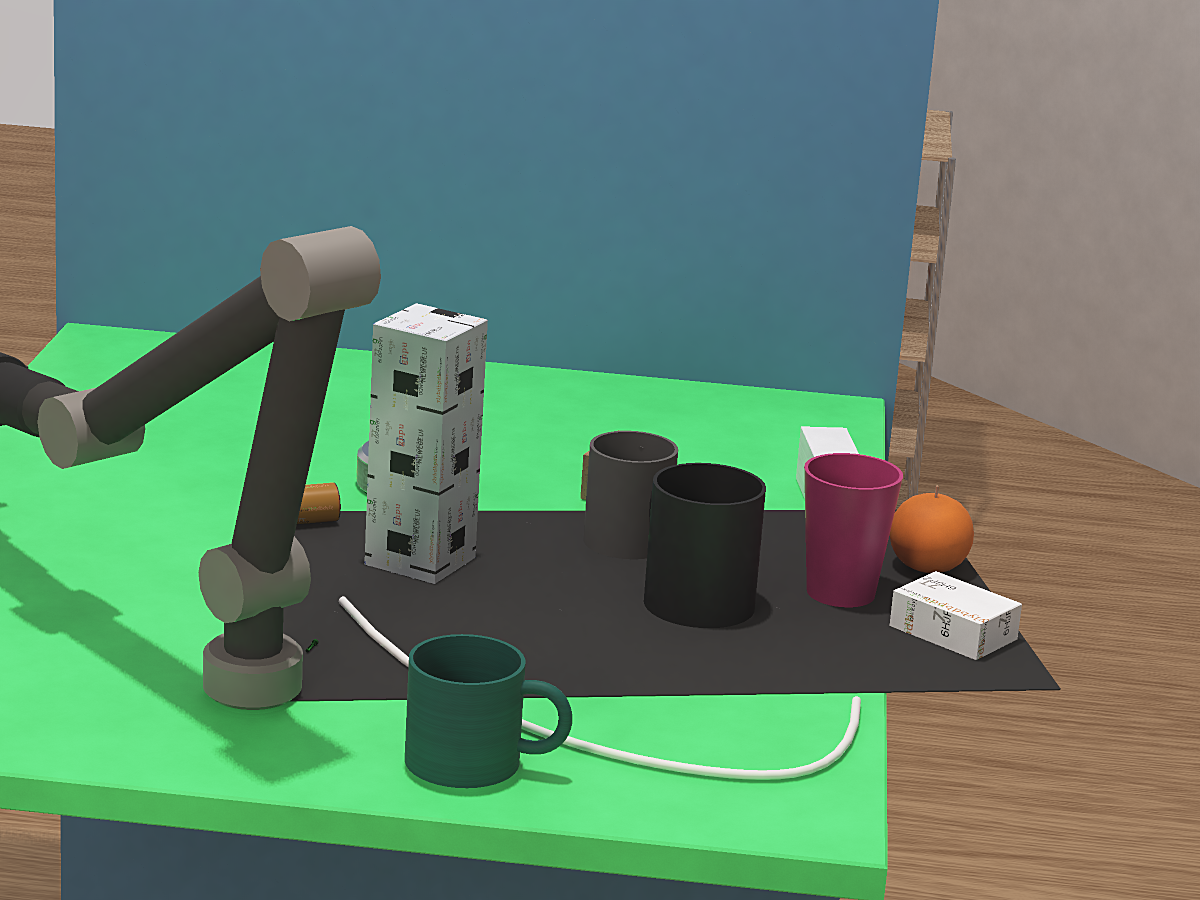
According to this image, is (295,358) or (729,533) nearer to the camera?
(295,358)

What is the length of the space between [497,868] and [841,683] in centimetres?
94.3

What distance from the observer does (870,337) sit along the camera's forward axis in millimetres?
2651

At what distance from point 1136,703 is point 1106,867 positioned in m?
0.528

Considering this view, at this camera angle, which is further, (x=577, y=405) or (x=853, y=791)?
(x=577, y=405)

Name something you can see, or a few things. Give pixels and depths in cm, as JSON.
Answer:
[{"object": "cup", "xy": [847, 525], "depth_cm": 215.1}]

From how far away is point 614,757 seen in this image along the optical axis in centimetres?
190.8

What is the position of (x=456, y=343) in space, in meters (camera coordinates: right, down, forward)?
(-0.113, -0.084, 2.116)

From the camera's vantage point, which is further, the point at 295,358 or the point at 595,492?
the point at 595,492

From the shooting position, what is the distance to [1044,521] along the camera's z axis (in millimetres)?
4732

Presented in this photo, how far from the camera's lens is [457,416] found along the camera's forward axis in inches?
84.45

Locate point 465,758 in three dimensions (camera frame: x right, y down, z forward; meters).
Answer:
(-0.093, 0.213, 1.850)

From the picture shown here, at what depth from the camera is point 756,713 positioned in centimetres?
199.6

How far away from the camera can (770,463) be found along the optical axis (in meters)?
2.484

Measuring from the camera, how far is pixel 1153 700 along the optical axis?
4.077m

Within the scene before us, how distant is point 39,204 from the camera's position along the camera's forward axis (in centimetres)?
616.2

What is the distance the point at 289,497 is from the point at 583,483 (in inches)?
20.40

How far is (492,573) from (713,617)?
0.645 ft
